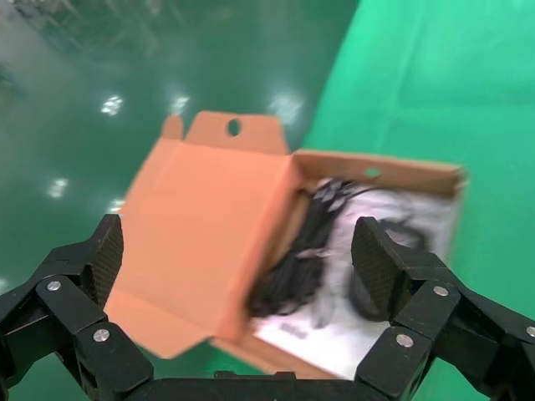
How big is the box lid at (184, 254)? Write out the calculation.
Physical span ≈ 31.4 cm
Opposite edges: (147, 347), (241, 115)
Span in the image = sqrt((241 - 147)^2 + (347 - 115)^2) = 250 px
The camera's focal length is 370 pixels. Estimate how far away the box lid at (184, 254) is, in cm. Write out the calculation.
Distance from the camera = focal length * physical span / span in the image = 370 * 31.4 / 250 = 46.5 cm
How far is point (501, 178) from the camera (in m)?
0.35
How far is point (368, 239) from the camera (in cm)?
14.3
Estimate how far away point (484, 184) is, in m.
0.36
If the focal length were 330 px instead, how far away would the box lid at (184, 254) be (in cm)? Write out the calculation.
Distance from the camera = focal length * physical span / span in the image = 330 * 31.4 / 250 = 41.4 cm
